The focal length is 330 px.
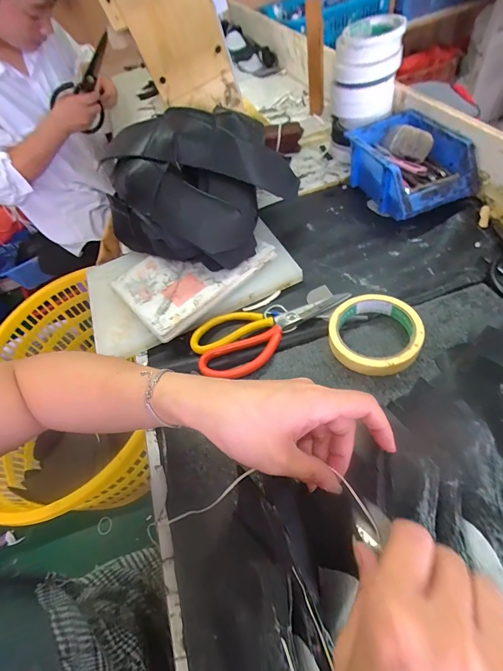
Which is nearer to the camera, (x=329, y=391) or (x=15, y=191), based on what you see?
(x=329, y=391)

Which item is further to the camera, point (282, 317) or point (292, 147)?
point (292, 147)

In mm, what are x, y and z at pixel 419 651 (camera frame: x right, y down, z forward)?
(63, 118, 123)

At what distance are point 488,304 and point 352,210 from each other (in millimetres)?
265

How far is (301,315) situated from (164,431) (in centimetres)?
21.2

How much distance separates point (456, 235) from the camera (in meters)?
0.46

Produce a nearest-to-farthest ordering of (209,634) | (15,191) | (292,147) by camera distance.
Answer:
1. (209,634)
2. (292,147)
3. (15,191)

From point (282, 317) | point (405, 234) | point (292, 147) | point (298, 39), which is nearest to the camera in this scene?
point (282, 317)

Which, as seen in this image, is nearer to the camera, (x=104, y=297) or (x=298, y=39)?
(x=104, y=297)

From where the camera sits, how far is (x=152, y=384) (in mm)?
237

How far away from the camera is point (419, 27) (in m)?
1.99

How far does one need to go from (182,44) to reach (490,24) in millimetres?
2147

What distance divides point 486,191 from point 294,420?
1.580 feet

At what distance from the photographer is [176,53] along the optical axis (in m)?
0.54

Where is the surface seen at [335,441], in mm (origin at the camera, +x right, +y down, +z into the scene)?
(63, 80, 245)

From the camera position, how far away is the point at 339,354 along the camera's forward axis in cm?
34.5

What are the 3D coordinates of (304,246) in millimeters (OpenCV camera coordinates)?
(83, -140, 514)

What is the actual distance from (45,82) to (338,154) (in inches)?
34.90

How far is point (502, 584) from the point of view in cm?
18.7

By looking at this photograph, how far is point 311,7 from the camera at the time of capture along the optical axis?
2.013 feet

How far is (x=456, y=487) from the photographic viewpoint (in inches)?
9.23

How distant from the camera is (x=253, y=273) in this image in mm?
457

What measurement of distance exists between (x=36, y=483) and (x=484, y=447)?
0.92 m
